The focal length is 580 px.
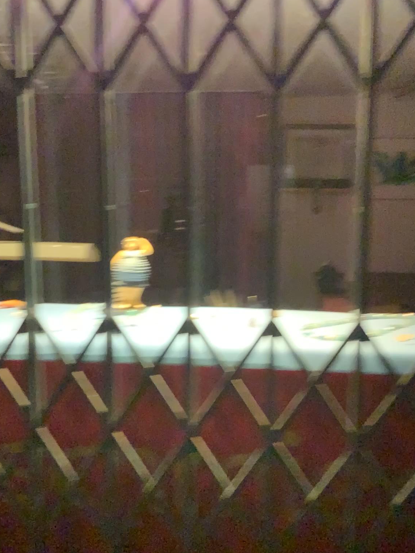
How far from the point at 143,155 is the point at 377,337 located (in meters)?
3.40

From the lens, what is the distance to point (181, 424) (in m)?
1.15

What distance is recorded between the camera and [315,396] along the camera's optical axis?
1095 millimetres

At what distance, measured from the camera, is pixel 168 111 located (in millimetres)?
4241

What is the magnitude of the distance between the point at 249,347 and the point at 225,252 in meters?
3.27

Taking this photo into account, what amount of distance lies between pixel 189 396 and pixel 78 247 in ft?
11.3

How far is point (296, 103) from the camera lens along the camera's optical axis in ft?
14.9

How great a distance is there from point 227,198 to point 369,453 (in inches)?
132

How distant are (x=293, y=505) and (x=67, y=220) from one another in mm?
3578

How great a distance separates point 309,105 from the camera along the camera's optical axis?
14.8 ft

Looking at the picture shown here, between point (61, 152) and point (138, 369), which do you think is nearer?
point (138, 369)

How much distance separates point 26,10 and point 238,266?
2.67 m

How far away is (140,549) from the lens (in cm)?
123

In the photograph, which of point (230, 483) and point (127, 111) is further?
point (127, 111)

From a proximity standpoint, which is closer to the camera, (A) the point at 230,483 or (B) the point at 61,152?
(A) the point at 230,483

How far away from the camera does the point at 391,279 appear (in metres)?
3.63

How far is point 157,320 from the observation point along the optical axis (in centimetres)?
127

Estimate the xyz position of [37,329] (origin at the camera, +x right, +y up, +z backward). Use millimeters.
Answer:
(-347, -106, -1206)

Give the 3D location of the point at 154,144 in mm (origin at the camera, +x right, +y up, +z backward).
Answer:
(-393, 983, -4270)

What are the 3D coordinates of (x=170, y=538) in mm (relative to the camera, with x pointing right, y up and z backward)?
(-74, -532, -1219)

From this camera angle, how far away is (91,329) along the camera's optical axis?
4.02 feet
